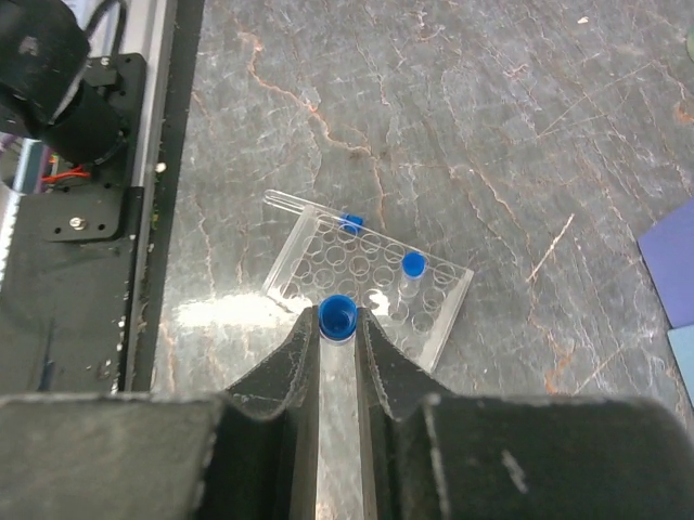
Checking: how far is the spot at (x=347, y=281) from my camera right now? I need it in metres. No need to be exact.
0.33

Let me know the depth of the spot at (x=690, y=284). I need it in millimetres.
272

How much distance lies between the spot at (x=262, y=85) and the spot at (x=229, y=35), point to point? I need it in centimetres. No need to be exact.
8

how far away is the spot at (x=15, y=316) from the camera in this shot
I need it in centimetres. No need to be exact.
35

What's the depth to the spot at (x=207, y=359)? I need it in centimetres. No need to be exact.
33

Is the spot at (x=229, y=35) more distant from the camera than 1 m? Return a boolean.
False

